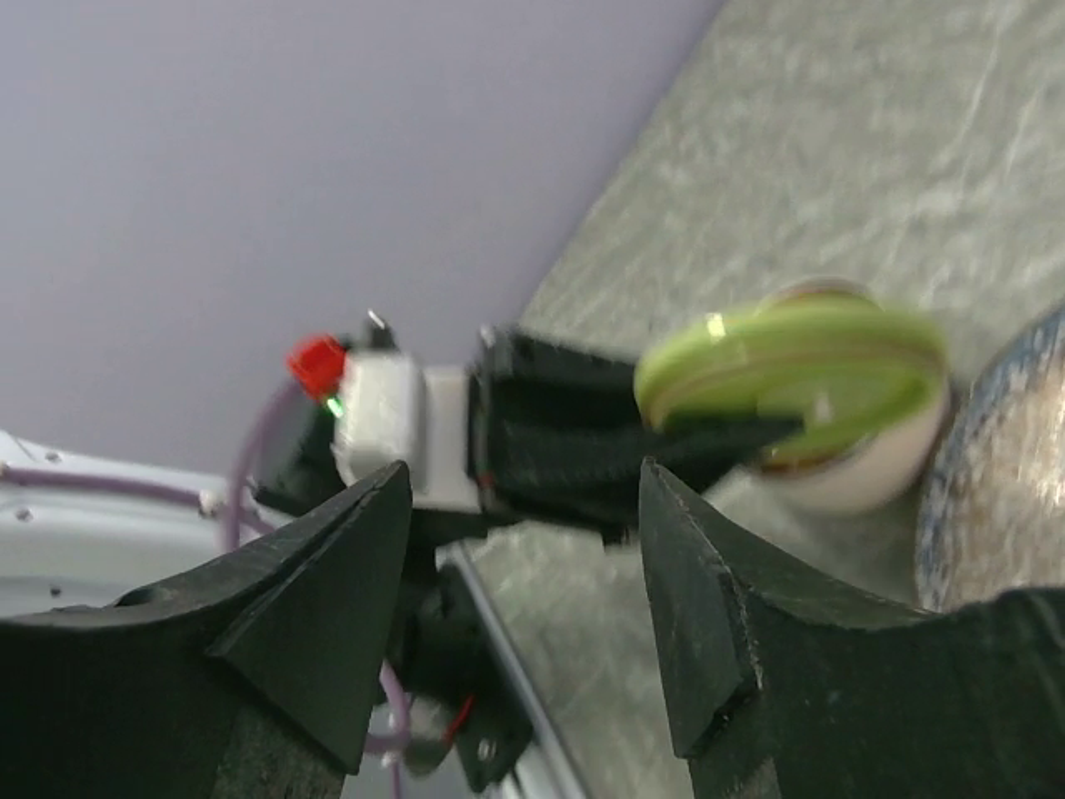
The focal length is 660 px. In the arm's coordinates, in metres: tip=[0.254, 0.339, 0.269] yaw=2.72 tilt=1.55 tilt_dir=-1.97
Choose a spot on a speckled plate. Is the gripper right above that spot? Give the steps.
Speckled plate: at (992, 503)
Going straight down, the gripper lands at: (972, 682)
Gap right in the image ≈ 0.040 m
Gap up in the image ≈ 0.067 m
Image right, in the arm's axes = (cos(yaw), sin(yaw)) = (cos(2.72), sin(2.72)) = (-0.912, 0.409)
Image up, in the arm's axes = (-sin(yaw), cos(yaw)) = (-0.409, -0.912)
Move = gap right * image right + gap up * image up = 0.040 * (-0.912, 0.409) + 0.067 * (-0.409, -0.912) = (-0.064, -0.045) m
Goal = tip + move = (0.254, 0.339) + (-0.064, -0.045) = (0.190, 0.294) m
Length of the move = sqrt((-0.064)^2 + (-0.045)^2) = 0.078 m
Lined up (within 0.02 m)? 0.078 >= 0.02, so no
